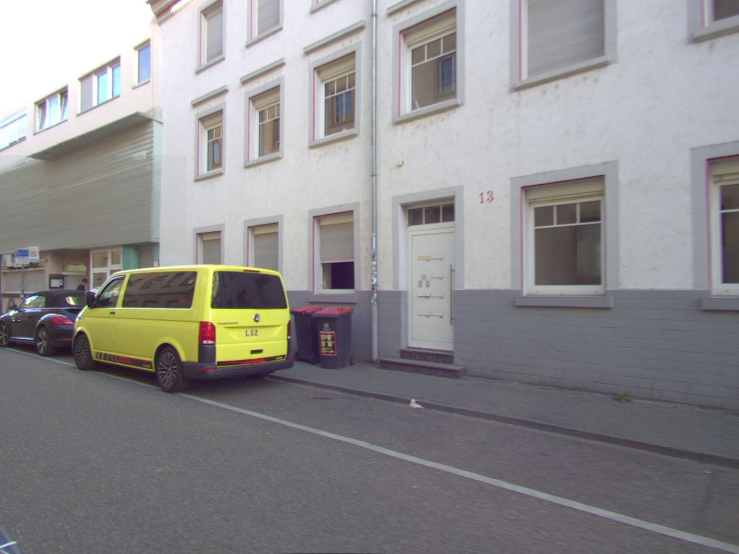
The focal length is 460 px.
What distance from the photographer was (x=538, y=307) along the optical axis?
690cm

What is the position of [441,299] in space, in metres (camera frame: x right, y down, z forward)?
(1.23, 0.38, 8.10)

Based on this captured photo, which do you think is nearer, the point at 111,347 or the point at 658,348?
the point at 658,348

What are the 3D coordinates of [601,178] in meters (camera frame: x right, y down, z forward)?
(3.21, -1.34, 6.67)

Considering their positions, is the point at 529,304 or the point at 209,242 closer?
the point at 529,304

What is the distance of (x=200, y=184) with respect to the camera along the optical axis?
39.8 feet

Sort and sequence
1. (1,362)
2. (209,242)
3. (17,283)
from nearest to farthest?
(1,362)
(209,242)
(17,283)

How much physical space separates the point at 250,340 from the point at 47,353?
618cm

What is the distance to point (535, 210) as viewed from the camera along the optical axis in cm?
723

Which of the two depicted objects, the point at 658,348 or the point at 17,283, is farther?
the point at 17,283

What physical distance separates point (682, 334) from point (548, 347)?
156 cm

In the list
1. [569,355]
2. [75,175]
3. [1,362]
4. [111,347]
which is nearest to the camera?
[569,355]

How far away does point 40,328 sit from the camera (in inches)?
384

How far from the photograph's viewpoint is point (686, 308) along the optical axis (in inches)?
232

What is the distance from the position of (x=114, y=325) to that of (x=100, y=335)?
44cm

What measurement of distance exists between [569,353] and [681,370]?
49.4 inches

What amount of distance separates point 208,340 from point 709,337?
626cm

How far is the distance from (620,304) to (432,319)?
2.92m

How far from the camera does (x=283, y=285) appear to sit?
7.51 m

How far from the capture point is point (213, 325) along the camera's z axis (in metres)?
6.37

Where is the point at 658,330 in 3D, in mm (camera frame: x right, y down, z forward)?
(3586, 644, 6029)

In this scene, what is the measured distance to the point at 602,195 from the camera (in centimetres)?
667

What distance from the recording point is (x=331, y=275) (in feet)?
33.7
